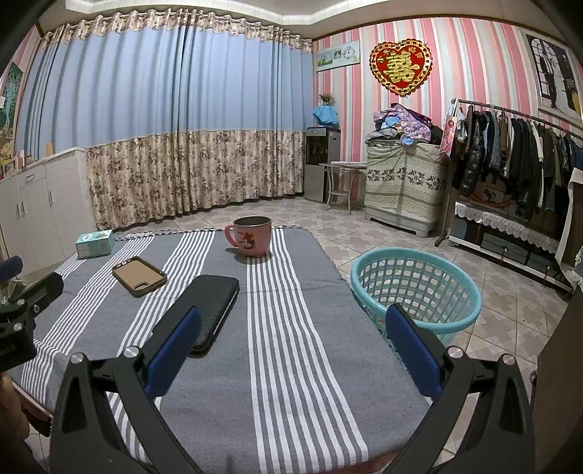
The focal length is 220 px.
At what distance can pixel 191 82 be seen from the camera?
1840 mm

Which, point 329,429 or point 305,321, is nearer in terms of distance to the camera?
point 329,429

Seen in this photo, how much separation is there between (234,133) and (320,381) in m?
2.76

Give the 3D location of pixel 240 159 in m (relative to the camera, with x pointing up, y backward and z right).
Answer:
(0.982, -2.625, -0.648)

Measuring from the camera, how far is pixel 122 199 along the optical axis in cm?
181.3

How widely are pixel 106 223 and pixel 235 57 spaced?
2431mm

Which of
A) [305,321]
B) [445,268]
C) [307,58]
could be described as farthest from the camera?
[307,58]

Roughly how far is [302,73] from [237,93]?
1.14 metres

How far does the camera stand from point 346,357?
0.21 metres

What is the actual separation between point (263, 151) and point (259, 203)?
69.1cm

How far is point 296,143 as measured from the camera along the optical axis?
117.12 inches

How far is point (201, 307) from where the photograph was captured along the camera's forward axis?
27.7cm

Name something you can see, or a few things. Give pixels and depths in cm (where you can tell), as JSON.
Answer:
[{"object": "water dispenser", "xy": [323, 158]}, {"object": "clothes rack", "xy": [517, 146]}, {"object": "table", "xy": [292, 365], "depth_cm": 20.7}, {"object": "pink mug", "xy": [252, 235], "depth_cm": 42.5}, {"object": "small teal box", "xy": [94, 243]}, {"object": "teal plastic basket", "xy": [415, 290], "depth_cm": 45.8}]

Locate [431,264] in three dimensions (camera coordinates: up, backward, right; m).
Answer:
(-0.058, -0.428, 0.309)

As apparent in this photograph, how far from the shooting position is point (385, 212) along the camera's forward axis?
212.5 cm

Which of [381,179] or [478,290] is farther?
[381,179]

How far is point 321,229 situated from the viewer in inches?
79.52

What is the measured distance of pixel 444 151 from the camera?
57.07 inches
